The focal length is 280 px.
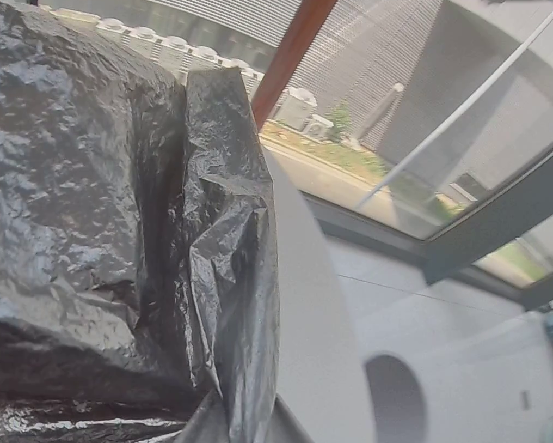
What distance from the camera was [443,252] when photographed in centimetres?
104.0

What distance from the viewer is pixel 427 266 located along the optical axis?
108.7 centimetres

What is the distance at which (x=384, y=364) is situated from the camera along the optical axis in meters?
0.459

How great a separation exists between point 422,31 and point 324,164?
0.403 m

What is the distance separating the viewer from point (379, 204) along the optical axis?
3.034 feet

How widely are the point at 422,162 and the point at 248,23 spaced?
600 millimetres

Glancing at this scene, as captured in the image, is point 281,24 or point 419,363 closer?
point 281,24

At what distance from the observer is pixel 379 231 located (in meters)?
0.986

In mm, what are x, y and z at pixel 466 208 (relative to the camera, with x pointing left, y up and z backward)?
(-711, 58, -971)

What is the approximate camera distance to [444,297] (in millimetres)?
1131

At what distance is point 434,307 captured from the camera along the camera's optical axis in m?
1.044

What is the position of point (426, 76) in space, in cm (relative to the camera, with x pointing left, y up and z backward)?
(-35.0, 33.2, -58.6)

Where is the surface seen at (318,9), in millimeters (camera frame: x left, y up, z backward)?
(-42, 185, -219)

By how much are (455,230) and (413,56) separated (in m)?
0.716

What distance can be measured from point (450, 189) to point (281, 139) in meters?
0.611

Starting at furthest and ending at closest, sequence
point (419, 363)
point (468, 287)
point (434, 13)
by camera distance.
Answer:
point (468, 287) > point (419, 363) > point (434, 13)

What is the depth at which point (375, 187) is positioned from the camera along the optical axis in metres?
0.853

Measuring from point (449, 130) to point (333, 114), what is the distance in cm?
33.6

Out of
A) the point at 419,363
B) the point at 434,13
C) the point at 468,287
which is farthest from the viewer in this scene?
the point at 468,287

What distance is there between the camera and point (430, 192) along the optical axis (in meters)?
0.894

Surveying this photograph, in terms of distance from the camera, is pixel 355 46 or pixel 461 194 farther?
pixel 461 194

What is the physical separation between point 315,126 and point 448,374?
3.253 feet

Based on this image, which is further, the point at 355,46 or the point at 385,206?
the point at 385,206
